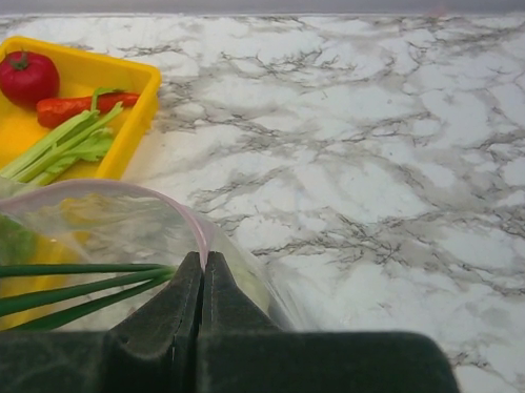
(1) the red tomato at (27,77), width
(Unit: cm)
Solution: roughly 7.7 cm
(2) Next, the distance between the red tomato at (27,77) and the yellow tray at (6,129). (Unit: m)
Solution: roughly 0.088 m
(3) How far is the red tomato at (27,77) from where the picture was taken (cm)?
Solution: roughly 54.5 cm
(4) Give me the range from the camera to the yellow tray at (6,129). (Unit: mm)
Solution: roughly 584 mm
